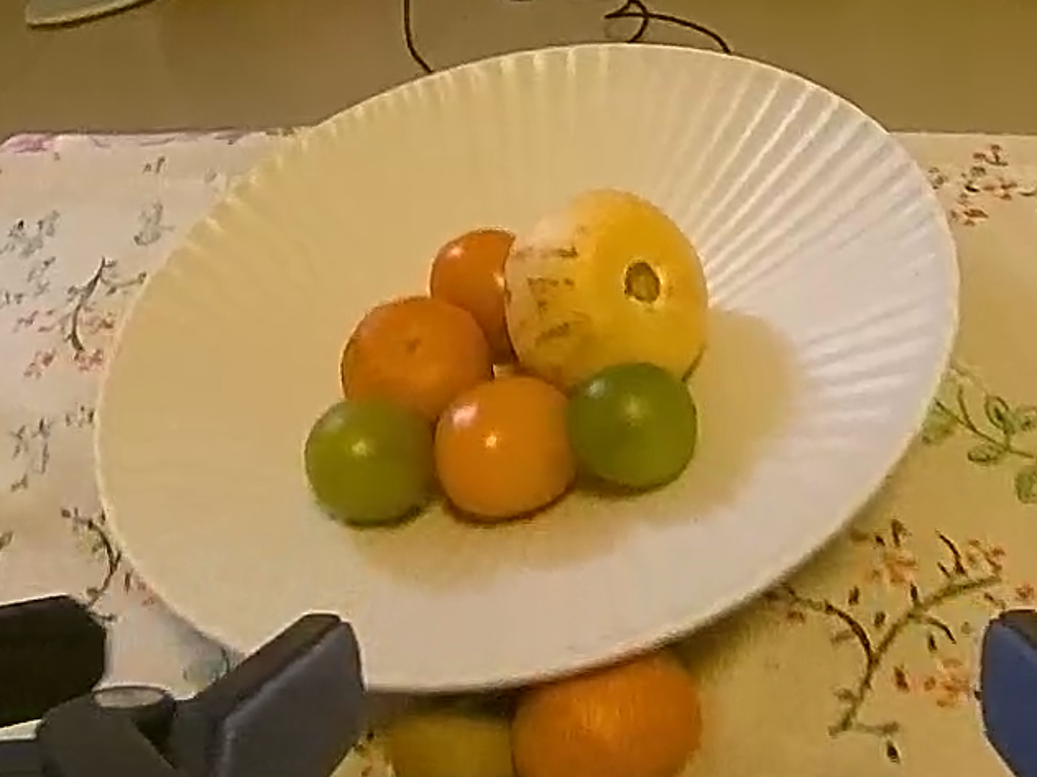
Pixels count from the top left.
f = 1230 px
Any idea how wide the pale yellow fruit @ <602, 281> is? Answer: 4.7 cm
How long would a straight line from the white plate @ <822, 237> to the pale yellow fruit @ <602, 281> be? Answer: 6.0 cm
